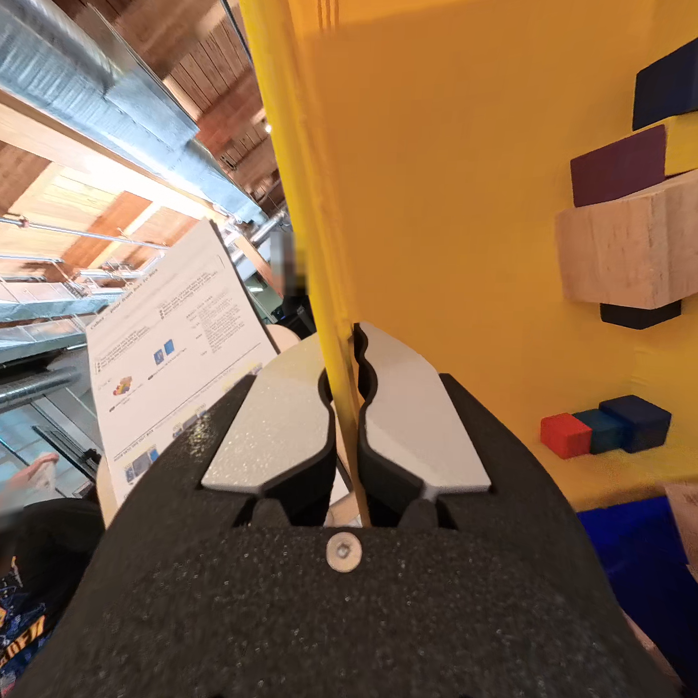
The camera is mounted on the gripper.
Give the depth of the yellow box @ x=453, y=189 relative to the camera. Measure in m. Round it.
0.16
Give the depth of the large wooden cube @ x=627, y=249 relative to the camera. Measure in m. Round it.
0.14
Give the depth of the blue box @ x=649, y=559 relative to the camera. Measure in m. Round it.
0.16
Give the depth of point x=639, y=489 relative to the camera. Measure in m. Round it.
0.16
